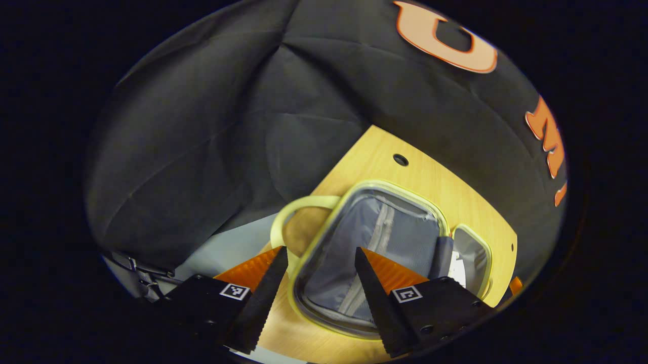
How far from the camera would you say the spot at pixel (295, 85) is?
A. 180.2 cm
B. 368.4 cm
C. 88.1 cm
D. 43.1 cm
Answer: D
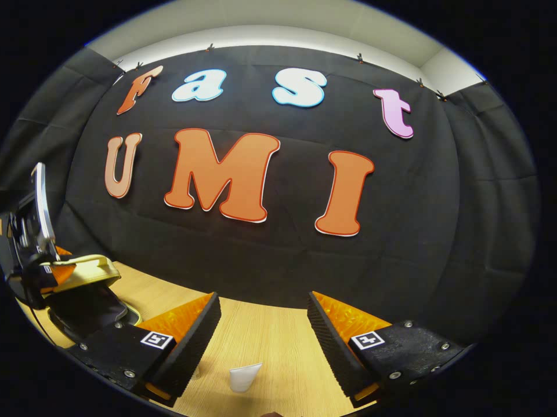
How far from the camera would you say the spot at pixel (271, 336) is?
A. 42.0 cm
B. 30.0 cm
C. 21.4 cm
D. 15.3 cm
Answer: A
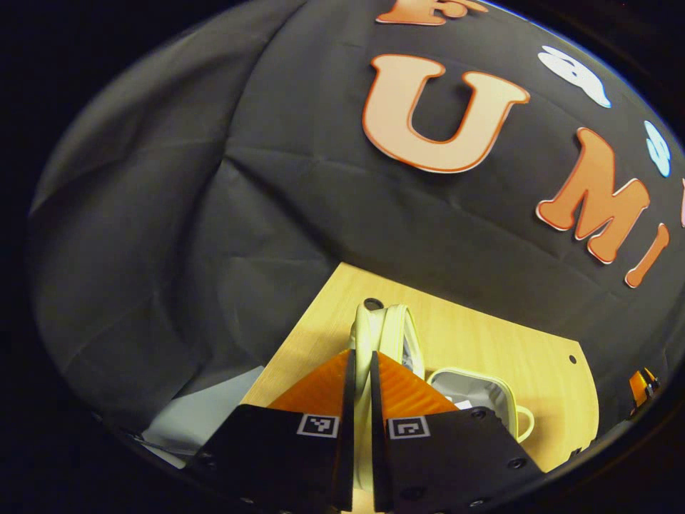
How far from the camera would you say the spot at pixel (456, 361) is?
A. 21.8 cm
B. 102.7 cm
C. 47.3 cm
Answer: C
